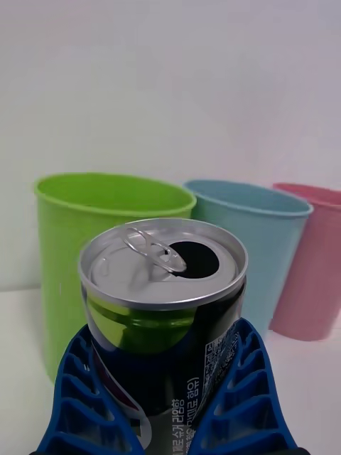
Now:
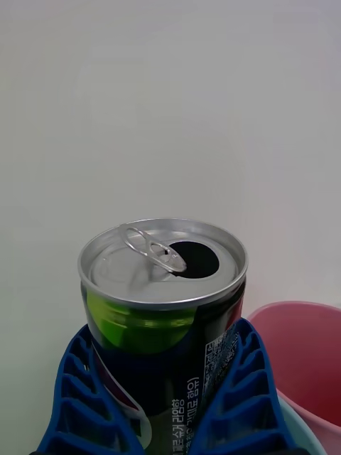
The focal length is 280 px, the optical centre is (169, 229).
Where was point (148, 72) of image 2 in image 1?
[242, 27]
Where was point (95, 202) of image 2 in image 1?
[200, 97]
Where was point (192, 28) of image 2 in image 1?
[271, 2]
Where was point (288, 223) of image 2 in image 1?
[316, 154]
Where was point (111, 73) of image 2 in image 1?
[222, 24]
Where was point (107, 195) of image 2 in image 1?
[207, 95]
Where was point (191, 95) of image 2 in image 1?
[263, 45]
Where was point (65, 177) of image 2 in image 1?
[189, 78]
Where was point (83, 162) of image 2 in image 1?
[199, 72]
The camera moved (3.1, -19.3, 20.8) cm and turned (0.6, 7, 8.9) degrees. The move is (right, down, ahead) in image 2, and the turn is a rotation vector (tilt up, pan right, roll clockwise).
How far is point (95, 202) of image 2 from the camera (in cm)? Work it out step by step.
In image 1: (200, 97)
Lens distortion: small
With the camera's turn undone = (200, 97) rotated by (-0.6, -7, -8.9) degrees = (145, 100)
Disparity in y = 100 − 202 = -102 px
Pixels from centre = 100 − 229 = -129 px
Depth = (focal length × move down − pixels from centre × move ahead) ÷ disparity = (280 × (-19.3) − (-129) × 20.8) ÷ (-102) = (-5404 − (-2683.2)) ÷ (-102) = -2720.8 ÷ (-102) = 26.7 cm
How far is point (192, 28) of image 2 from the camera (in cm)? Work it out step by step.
In image 1: (271, 2)
Lens distortion: small
With the camera's turn undone = (271, 2) rotated by (-0.6, -7, -8.9) degrees = (199, 3)
Disparity in y = 3 − 28 = -25 px
Pixels from centre = 3 − 229 = -226 px
Depth = (focal length × move down − pixels from centre × move ahead) ÷ disparity = (280 × (-19.3) − (-226) × 20.8) ÷ (-25) = (-5404 − (-4700.8)) ÷ (-25) = -703.2 ÷ (-25) = 28.1 cm
